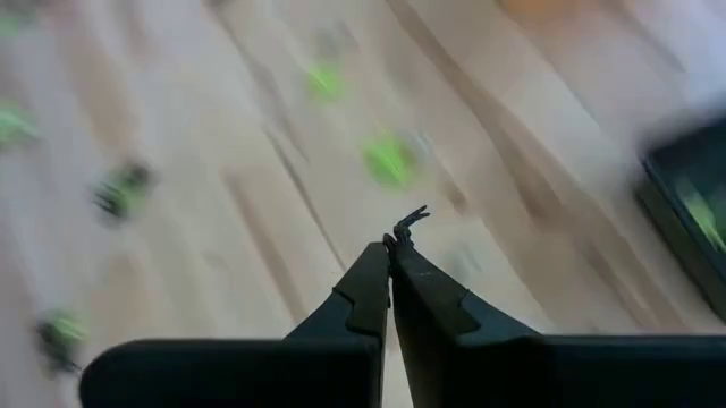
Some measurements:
Question: Out of pixel column 363, row 67 and pixel column 445, row 351, which one is the farther away?
Answer: pixel column 363, row 67

Question: what depth is pixel column 461, row 254 at
Answer: 21.7 centimeters

Question: Does pixel column 427, row 25 fall at a range of less than 50 centimeters from the camera?
Answer: yep

Question: Need depth of pixel column 472, row 47 from the camera.
Answer: 23.8 centimeters

